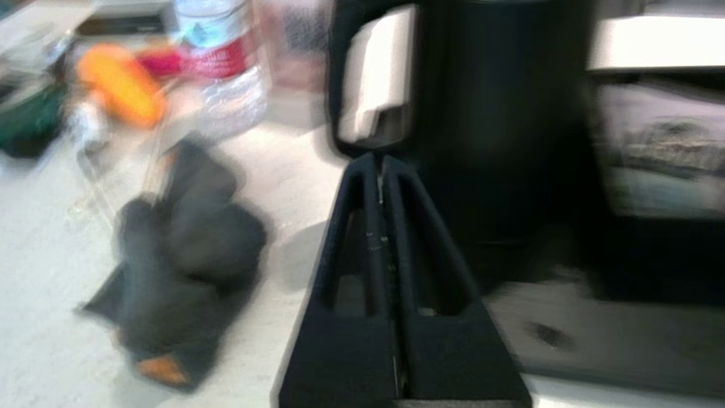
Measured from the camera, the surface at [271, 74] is 489 mm away.
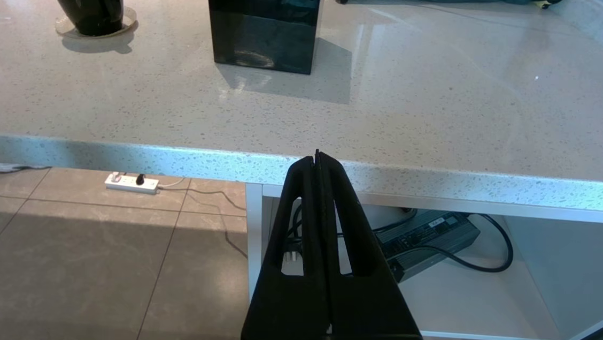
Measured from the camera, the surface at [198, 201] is 1230 mm away.
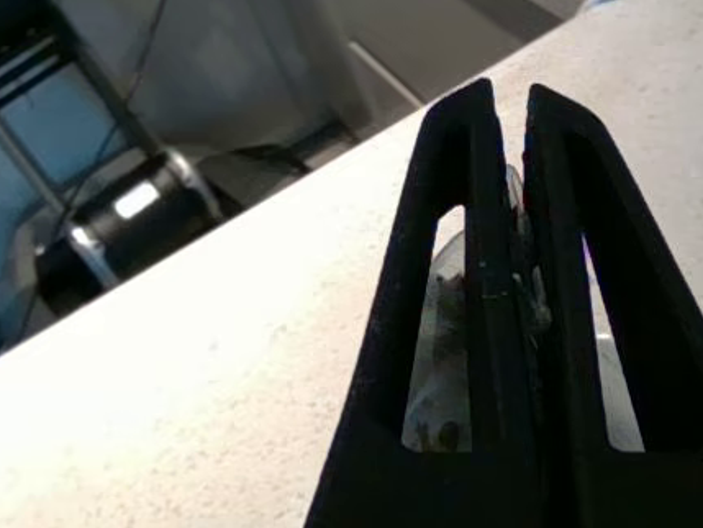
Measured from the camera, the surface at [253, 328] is 600 mm away.
